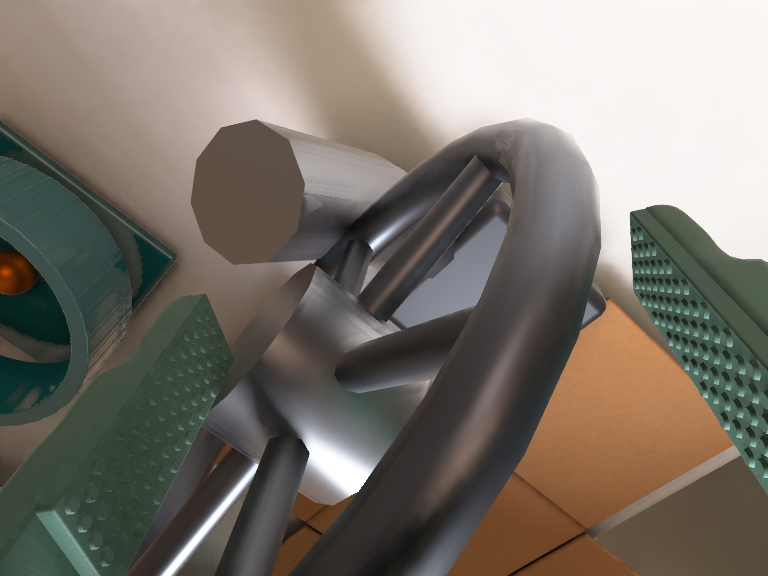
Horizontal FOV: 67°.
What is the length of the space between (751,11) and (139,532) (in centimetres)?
35.1

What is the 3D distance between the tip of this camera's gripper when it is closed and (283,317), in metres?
0.035

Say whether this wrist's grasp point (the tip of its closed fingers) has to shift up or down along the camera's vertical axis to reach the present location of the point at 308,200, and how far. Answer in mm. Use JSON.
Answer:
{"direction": "up", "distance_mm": 34}

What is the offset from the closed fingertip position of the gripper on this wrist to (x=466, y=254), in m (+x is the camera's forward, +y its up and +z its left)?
(0.179, 0.020, -0.039)

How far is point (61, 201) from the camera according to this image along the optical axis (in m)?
0.328

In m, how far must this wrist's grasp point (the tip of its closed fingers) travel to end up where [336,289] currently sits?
0.026

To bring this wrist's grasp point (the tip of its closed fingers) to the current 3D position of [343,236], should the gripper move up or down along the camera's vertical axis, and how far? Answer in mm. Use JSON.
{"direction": "up", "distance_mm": 23}

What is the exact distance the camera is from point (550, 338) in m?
0.090

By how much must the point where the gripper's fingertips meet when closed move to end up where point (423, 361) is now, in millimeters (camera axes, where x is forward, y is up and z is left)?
(-30, -13, 0)

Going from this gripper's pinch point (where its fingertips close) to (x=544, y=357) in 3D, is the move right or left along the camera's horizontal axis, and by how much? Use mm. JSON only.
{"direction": "right", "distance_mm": 17}

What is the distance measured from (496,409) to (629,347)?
0.319m

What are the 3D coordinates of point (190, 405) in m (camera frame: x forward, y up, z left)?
(0.133, -0.027, 0.044)

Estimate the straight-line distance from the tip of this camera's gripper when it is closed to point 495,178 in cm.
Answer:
4.8

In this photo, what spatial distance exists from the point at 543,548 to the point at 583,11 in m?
0.391

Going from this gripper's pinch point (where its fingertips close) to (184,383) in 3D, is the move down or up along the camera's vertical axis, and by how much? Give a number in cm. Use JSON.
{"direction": "down", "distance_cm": 2.0}

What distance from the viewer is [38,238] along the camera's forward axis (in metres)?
0.301

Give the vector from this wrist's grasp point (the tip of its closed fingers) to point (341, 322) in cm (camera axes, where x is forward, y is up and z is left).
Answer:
(0.8, -0.8, 1.9)

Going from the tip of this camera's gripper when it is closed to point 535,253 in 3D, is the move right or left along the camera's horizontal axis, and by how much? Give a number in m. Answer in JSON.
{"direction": "right", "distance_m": 0.018}

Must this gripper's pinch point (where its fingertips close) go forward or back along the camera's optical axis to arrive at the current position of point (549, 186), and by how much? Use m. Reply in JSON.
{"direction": "back", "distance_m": 0.035}

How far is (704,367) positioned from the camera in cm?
10.1
